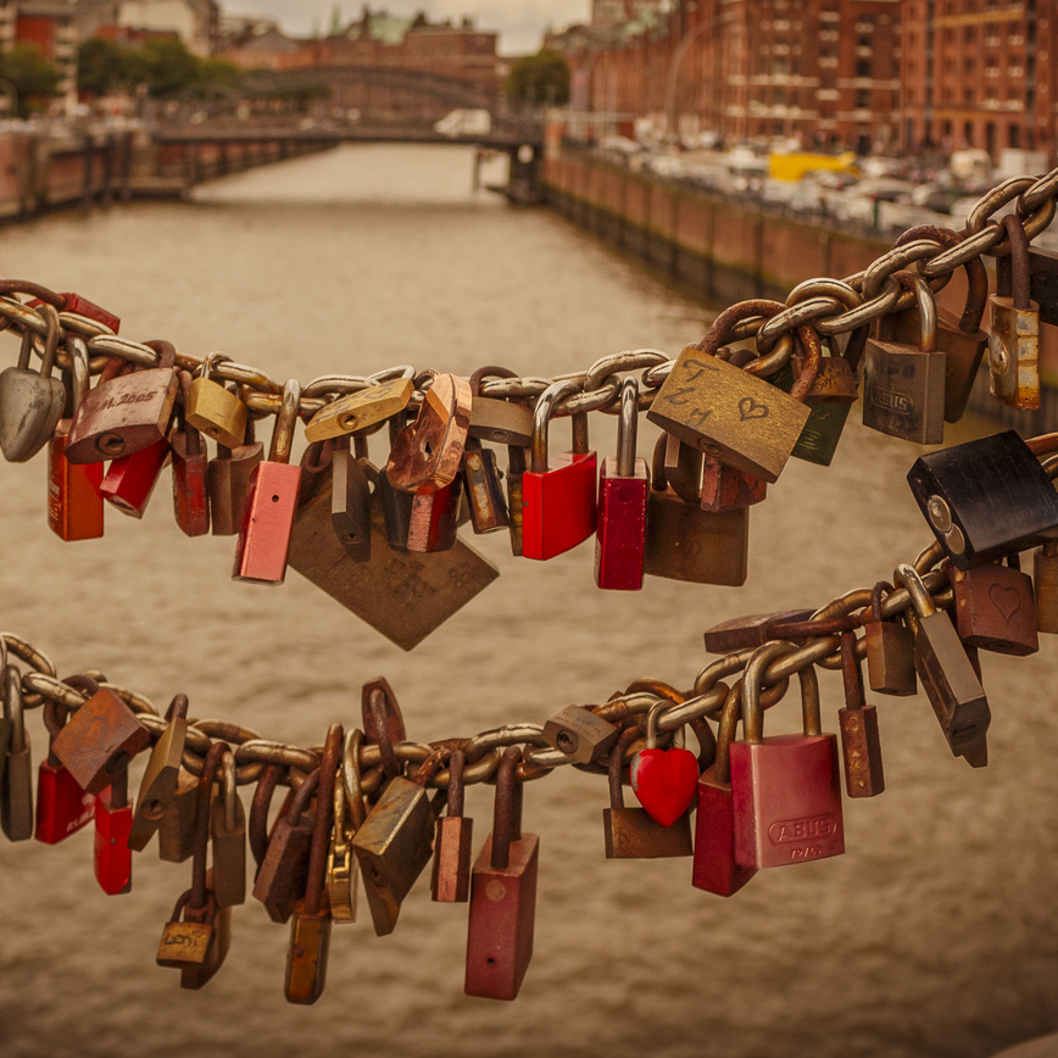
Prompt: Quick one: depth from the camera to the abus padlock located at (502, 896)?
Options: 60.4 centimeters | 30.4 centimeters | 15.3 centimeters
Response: 60.4 centimeters

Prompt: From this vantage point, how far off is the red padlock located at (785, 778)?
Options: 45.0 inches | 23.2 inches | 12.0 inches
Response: 23.2 inches

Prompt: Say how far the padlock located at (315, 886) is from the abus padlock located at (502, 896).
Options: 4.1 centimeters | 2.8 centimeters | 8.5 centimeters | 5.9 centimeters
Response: 5.9 centimeters

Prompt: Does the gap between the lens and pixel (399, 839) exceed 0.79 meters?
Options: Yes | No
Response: No

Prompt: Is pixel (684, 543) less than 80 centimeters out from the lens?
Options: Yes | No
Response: Yes

